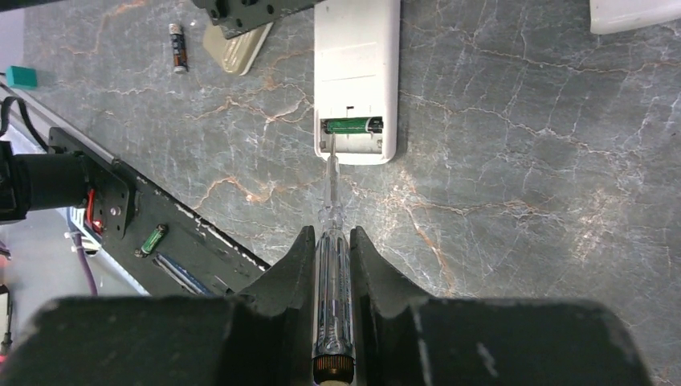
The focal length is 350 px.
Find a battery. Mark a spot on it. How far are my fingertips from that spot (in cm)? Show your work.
Where the fingertips would meet: pixel (335, 233), depth ≈ 15.0 cm
Battery: pixel (181, 67), depth ≈ 30.6 cm
Ahead = object depth − fingertip depth = 30.6 − 15.0 = 15.6 cm
Right of the fingertips ≈ -13.8 cm
Down from the fingertips ≈ -12.9 cm
Straight-line distance = √(ahead² + right² + down²) = √(15.6² + (-13.8)² + (-12.9)²) = 24.5 cm
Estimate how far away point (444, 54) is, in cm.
19.5
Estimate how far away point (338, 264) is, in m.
0.12
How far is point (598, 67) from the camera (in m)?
0.16
